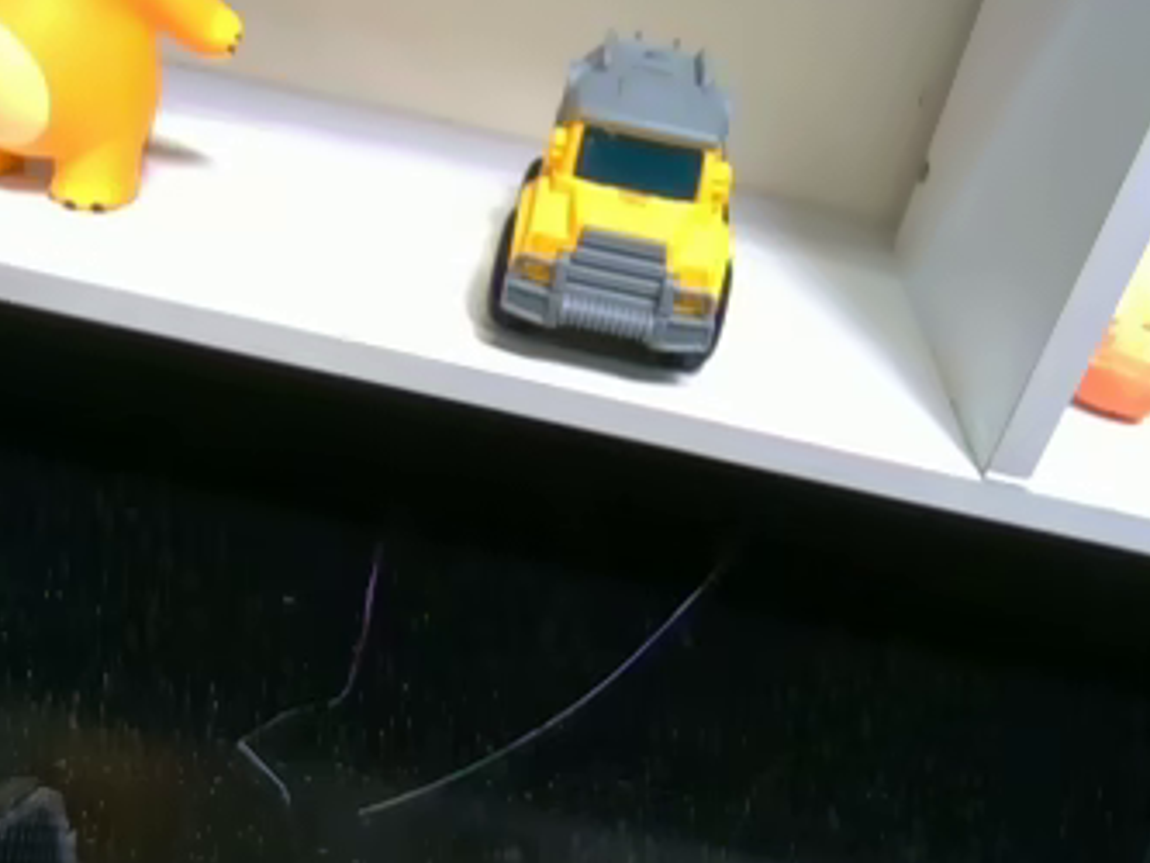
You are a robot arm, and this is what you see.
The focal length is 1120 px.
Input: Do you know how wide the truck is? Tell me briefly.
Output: Maybe 53 mm.
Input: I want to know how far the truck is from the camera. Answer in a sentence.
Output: The truck sits about 270 mm away.
